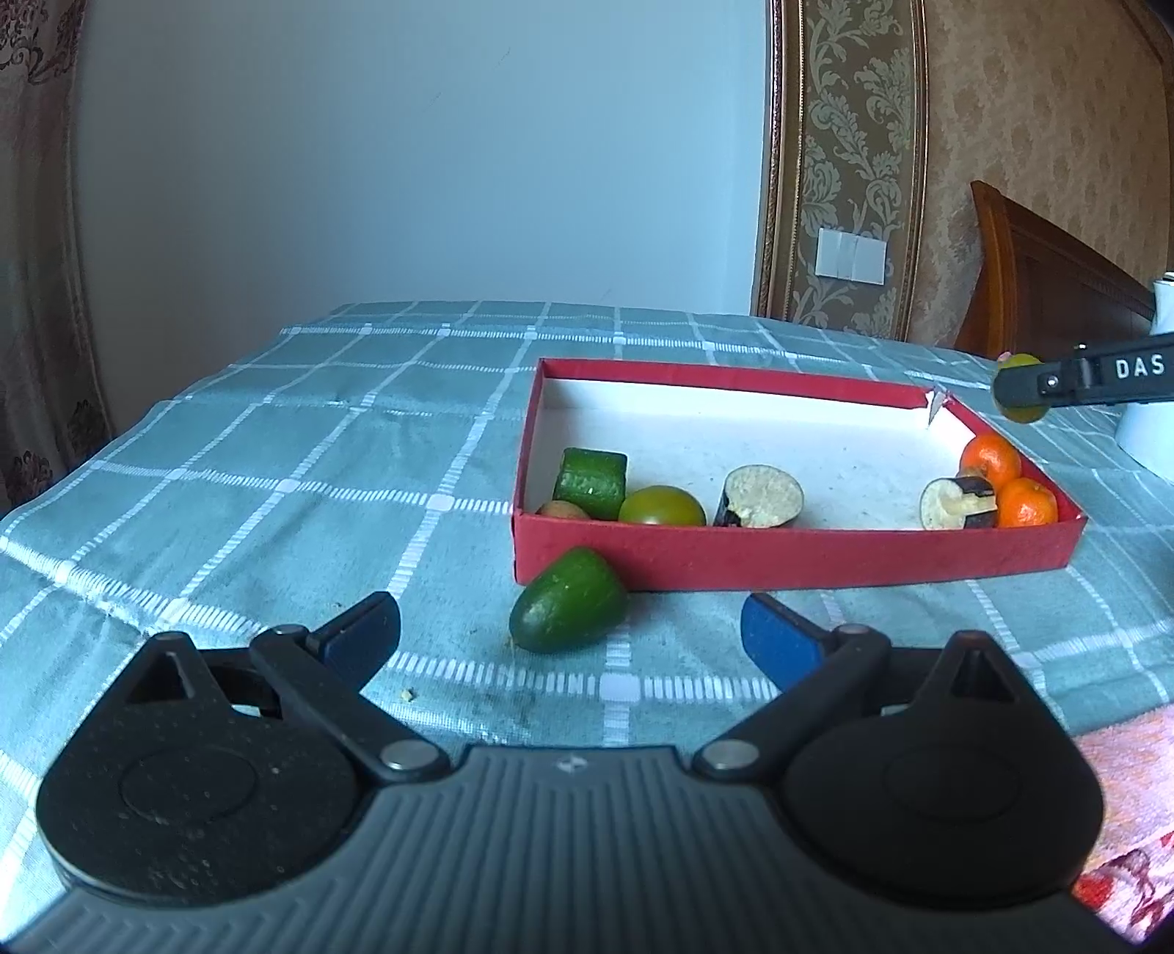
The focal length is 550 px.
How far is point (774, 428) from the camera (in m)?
0.348
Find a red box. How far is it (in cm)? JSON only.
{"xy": [862, 445], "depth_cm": 33.8}
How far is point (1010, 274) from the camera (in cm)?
88.6
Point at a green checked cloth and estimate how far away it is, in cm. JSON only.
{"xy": [340, 465], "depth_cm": 29.1}
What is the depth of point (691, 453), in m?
0.313
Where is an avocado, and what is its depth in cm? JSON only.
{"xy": [569, 607], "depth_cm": 17.3}
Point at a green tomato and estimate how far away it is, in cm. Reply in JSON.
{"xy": [654, 505], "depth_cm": 20.9}
